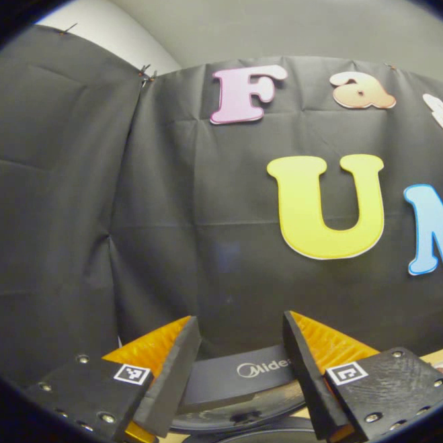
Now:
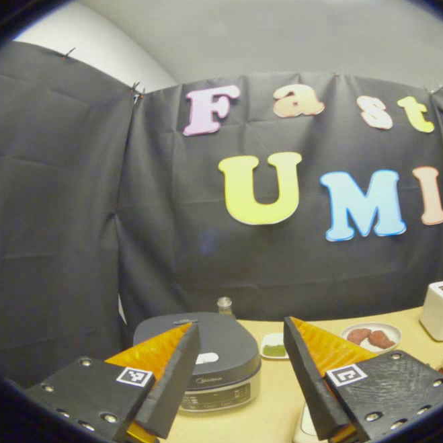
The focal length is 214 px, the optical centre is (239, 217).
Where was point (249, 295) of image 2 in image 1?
hidden
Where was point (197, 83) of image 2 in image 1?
[225, 63]
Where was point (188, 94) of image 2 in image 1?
[215, 73]
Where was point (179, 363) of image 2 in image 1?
on the gripper
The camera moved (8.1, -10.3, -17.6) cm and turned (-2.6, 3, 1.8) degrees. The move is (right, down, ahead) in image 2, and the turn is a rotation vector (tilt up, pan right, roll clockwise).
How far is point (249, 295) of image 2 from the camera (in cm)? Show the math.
Same point in image 1: hidden, so can't triangulate
Estimated depth ≈ 73.4 cm
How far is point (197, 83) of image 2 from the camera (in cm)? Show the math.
Same point in image 1: (225, 63)
Lens distortion: too large to triangulate
Estimated depth ≈ 89.8 cm
